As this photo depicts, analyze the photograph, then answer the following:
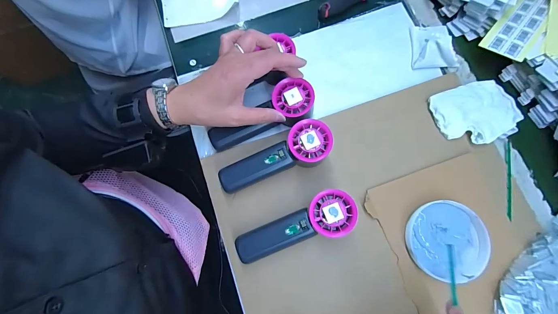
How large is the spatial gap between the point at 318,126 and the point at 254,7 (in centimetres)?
26.1

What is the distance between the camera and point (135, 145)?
332 mm

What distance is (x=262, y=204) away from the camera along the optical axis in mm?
384

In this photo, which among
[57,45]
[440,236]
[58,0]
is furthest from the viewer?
[57,45]

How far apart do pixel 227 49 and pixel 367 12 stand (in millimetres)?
268

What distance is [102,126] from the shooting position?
0.331 metres

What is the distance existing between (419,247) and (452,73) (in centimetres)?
27.2

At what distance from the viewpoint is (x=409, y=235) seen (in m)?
0.361

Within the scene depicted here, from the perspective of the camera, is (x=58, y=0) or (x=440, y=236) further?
(x=58, y=0)

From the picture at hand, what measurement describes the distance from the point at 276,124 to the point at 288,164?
62 millimetres

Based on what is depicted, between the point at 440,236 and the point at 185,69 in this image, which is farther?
the point at 185,69

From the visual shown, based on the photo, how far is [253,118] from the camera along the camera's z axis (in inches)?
13.55

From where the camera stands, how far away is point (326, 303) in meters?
0.368

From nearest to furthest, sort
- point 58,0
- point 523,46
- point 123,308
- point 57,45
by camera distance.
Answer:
point 123,308
point 523,46
point 58,0
point 57,45

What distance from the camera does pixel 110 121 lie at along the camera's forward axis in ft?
1.087

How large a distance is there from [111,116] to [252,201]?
209mm

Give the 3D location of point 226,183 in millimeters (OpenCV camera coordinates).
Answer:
(-70, 36, 360)

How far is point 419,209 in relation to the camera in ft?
1.200

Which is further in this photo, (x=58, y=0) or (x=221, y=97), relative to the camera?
(x=58, y=0)

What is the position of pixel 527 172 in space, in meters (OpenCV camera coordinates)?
(0.360, 0.022, 0.393)

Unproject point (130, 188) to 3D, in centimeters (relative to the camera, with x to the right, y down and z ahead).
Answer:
(-22.3, 4.7, 40.6)

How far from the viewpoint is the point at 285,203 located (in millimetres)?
388

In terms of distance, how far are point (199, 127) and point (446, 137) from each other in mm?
365
